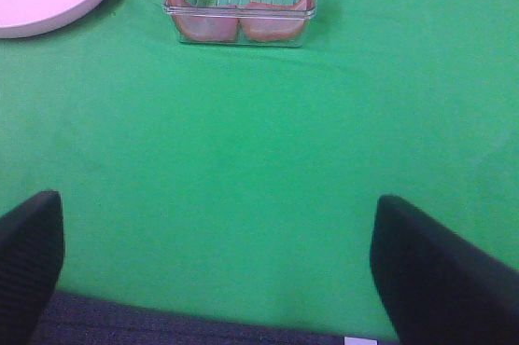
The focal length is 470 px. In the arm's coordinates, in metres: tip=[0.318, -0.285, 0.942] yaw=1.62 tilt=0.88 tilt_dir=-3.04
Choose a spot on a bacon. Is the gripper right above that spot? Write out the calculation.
Bacon: at (196, 28)
Where the gripper would land: (234, 312)
Offset right in the image ≈ -0.029 m
Offset up in the image ≈ 0.235 m
Image right, in the arm's axes = (cos(yaw), sin(yaw)) = (cos(1.62), sin(1.62)) = (-0.049, 0.999)
Image up, in the arm's axes = (-sin(yaw), cos(yaw)) = (-0.999, -0.049)
Move = offset right × image right + offset up × image up = -0.029 × (-0.049, 0.999) + 0.235 × (-0.999, -0.049) = (-0.233, -0.040) m
New position = tip + move = (0.318, -0.285) + (-0.233, -0.040) = (0.085, -0.325) m
Length of the move = √((-0.233)² + (-0.040)²) = 0.236 m
Lined up (within 0.02 m)? 0.236 ≥ 0.02, so no
